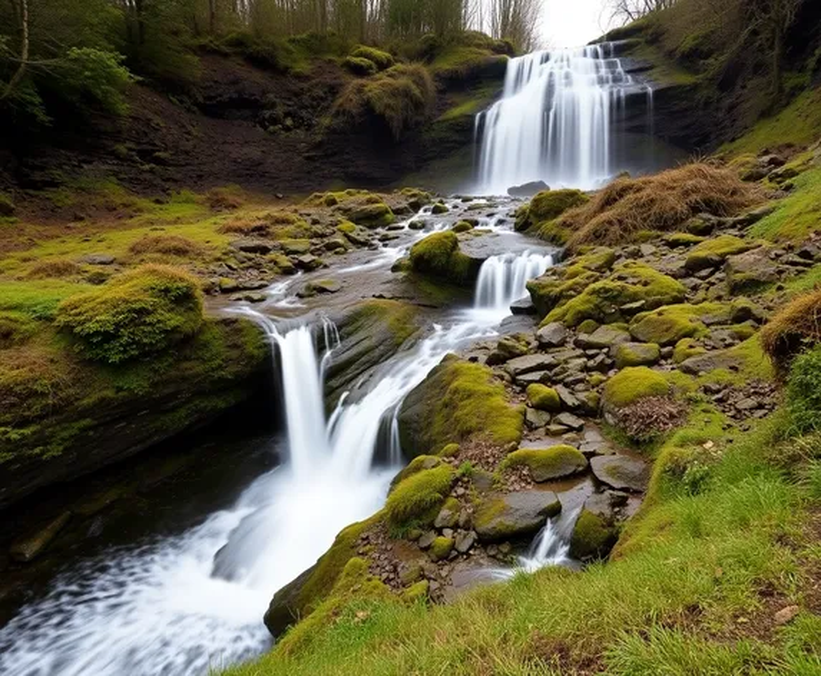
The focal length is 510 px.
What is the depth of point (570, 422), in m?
5.801
